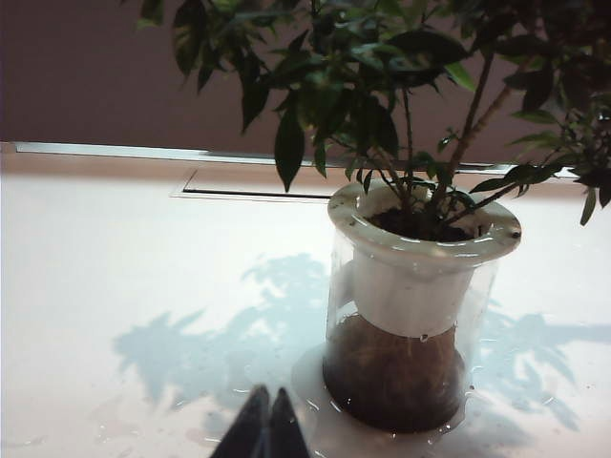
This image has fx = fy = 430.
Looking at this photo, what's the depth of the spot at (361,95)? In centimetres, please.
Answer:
17.5 centimeters
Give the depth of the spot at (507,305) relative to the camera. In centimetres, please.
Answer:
41.5 centimeters
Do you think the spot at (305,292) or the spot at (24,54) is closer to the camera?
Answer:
The spot at (305,292)
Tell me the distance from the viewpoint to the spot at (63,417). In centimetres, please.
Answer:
28.1 centimeters
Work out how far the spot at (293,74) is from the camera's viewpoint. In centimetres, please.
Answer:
15.2 centimeters
